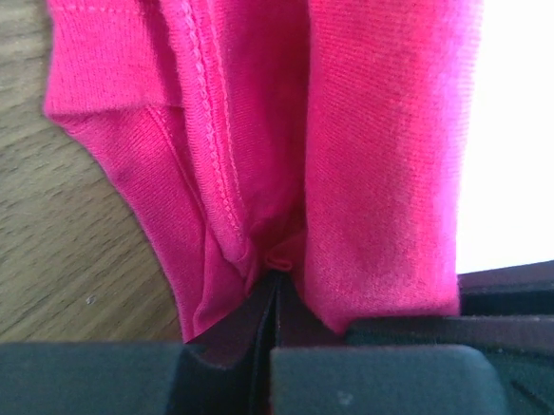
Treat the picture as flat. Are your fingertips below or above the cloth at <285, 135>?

below

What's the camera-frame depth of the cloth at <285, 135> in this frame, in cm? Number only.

10.9

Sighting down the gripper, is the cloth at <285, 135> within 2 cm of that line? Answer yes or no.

no

